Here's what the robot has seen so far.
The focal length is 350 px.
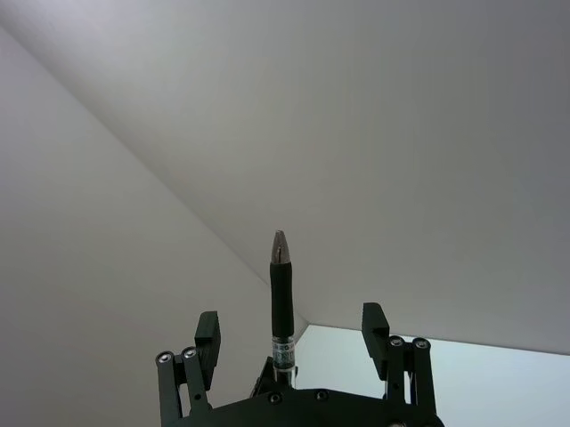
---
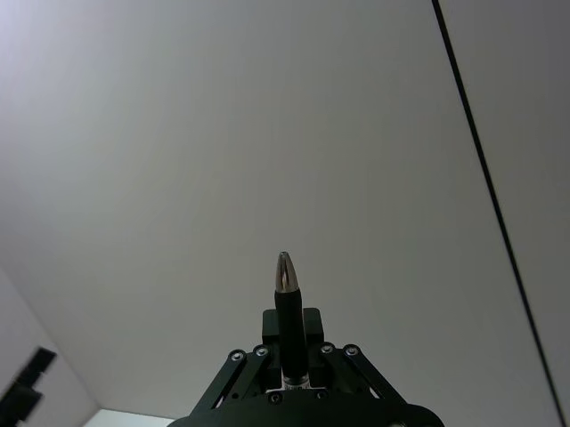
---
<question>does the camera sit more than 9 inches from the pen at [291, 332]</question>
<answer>no</answer>
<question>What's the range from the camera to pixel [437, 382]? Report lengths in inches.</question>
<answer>16.2 inches</answer>
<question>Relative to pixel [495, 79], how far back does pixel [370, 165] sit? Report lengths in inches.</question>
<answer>2.6 inches</answer>
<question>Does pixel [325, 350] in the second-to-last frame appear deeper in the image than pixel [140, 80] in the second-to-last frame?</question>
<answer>yes</answer>
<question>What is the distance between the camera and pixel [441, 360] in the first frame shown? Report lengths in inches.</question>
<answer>20.7 inches</answer>
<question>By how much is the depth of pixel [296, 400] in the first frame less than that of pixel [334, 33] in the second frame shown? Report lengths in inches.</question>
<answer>8.1 inches</answer>
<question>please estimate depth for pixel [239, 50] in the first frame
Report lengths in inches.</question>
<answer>14.4 inches</answer>
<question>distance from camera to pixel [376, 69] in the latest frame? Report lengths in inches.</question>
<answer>12.1 inches</answer>
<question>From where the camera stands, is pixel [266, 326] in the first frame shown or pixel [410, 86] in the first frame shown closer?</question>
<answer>pixel [410, 86] in the first frame shown</answer>
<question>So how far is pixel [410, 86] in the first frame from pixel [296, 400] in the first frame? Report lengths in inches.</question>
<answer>10.1 inches</answer>
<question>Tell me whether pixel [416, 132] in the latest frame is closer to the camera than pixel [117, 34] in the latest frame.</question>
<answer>yes</answer>
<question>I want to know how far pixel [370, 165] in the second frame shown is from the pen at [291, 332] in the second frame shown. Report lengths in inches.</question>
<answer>9.3 inches</answer>
